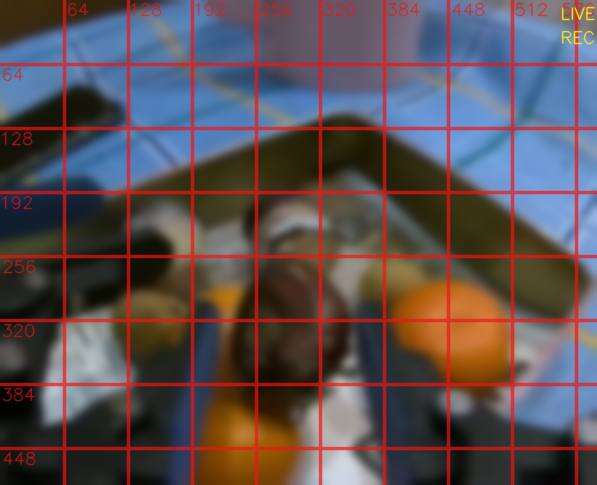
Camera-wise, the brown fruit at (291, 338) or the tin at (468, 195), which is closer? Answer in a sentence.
The brown fruit is the nearer one.
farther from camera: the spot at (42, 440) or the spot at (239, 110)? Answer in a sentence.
It's the spot at (239, 110).
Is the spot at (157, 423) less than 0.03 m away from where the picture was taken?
no
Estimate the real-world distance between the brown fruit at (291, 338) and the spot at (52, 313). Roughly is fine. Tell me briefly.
Approximately 0.06 m.
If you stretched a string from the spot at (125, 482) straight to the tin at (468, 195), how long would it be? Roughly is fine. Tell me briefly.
About 0.17 m, straight-line.
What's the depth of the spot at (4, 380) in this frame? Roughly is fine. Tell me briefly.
0.07 m, roughly.
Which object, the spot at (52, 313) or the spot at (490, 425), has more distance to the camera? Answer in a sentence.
My answer is the spot at (52, 313).
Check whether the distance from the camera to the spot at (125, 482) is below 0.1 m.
yes
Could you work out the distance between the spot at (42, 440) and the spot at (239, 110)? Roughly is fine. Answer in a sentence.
That's roughly 0.27 m.
